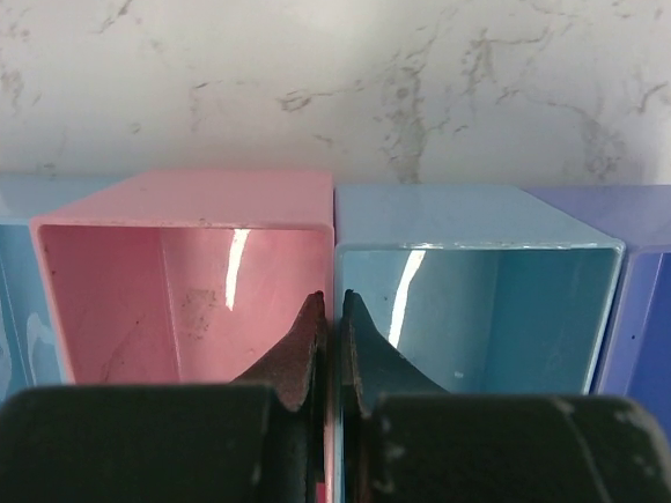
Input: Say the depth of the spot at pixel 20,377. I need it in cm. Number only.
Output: 20.1
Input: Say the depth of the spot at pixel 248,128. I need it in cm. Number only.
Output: 18.3
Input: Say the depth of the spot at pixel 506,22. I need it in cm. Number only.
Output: 17.3
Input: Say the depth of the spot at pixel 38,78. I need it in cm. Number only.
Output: 17.6
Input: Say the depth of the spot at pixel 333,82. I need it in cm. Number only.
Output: 17.9
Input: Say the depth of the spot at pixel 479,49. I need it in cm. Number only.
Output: 17.6
